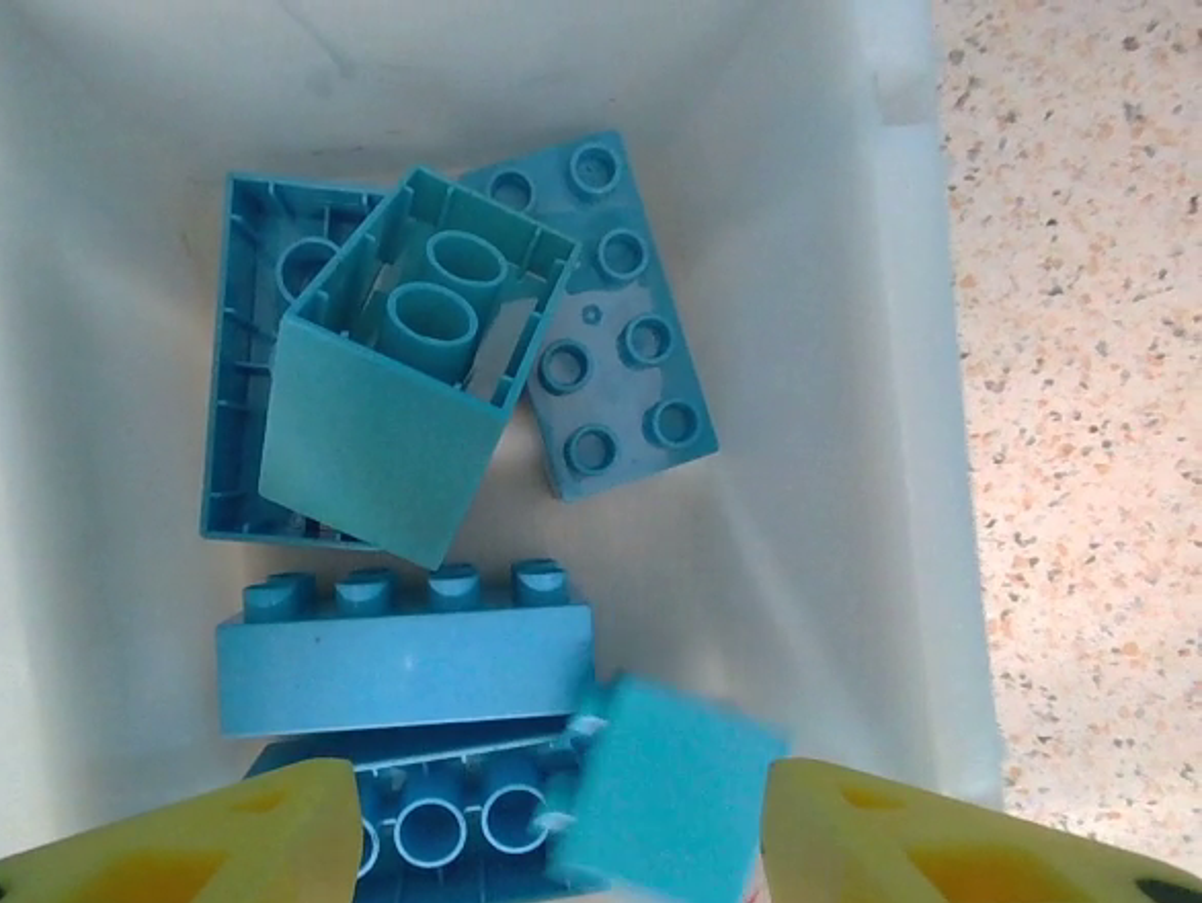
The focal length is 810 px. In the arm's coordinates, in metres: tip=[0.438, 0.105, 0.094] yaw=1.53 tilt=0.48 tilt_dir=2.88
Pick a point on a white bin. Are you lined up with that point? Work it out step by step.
White bin: at (788, 575)
Where the gripper would land: (529, 705)
Error right in the image: about 0.043 m
Error up in the image: about 0.022 m
Image right, in the arm's axes = (cos(yaw), sin(yaw)) = (cos(1.53), sin(1.53)) = (0.041, 0.999)
Image up, in the arm's axes = (-sin(yaw), cos(yaw)) = (-0.999, 0.041)
Move = error right * image right + error up * image up = 0.043 * (0.041, 0.999) + 0.022 * (-0.999, 0.041) = (-0.020, 0.044) m
Goal = tip + move = (0.438, 0.105) + (-0.020, 0.044) = (0.418, 0.149) m
Length of the move = sqrt((-0.020)^2 + 0.044^2) = 0.048 m
Lined up (within 0.02 m)? 0.048 >= 0.02, so no
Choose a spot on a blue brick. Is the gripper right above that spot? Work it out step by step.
Blue brick: at (616, 395)
Where the gripper would land: (529, 705)
Error right in the image: about 0.018 m
Error up in the image: about 0.055 m
Image right, in the arm's axes = (cos(yaw), sin(yaw)) = (cos(1.53), sin(1.53)) = (0.041, 0.999)
Image up, in the arm's axes = (-sin(yaw), cos(yaw)) = (-0.999, 0.041)
Move = error right * image right + error up * image up = 0.018 * (0.041, 0.999) + 0.055 * (-0.999, 0.041) = (-0.054, 0.020) m
Goal = tip + move = (0.438, 0.105) + (-0.054, 0.020) = (0.384, 0.125) m
Length of the move = sqrt((-0.054)^2 + 0.020^2) = 0.058 m
Lined up (within 0.02 m)? 0.058 >= 0.02, so no
